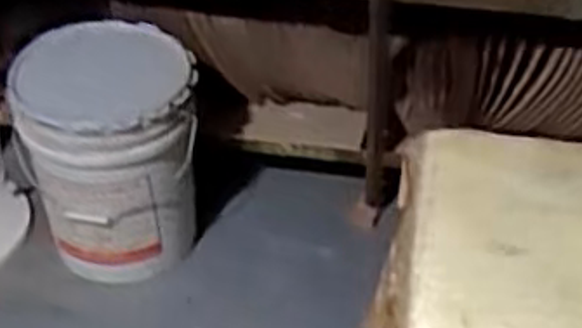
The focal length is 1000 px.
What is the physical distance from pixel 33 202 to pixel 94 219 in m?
0.30

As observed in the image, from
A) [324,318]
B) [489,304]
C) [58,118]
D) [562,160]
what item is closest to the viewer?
[489,304]

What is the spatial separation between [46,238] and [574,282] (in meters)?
1.45

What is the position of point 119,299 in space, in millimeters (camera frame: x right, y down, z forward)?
(-325, 256, 1894)

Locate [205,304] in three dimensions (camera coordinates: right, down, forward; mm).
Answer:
(-159, 262, 1860)

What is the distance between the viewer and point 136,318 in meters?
1.88

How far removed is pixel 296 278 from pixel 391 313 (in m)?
1.16

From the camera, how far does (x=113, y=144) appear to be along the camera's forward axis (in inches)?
65.13

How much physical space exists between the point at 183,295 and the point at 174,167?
0.814 ft

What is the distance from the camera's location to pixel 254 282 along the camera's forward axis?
189.9cm

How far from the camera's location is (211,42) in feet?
6.83

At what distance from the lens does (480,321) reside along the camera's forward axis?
0.71 m

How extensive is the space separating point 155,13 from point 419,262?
1307 millimetres

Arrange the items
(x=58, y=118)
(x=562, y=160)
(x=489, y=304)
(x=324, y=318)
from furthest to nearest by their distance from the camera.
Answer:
(x=324, y=318), (x=58, y=118), (x=562, y=160), (x=489, y=304)

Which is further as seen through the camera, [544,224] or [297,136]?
[297,136]

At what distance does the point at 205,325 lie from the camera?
1.84 meters

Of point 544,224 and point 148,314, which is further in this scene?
point 148,314

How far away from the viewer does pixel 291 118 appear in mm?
2013

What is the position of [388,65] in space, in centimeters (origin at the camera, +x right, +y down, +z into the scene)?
(18.6, -18.9, 191.2)

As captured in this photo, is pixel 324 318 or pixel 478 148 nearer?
pixel 478 148

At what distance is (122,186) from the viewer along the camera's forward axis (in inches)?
67.68

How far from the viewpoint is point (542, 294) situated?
0.73 meters

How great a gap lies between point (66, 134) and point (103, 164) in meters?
0.08
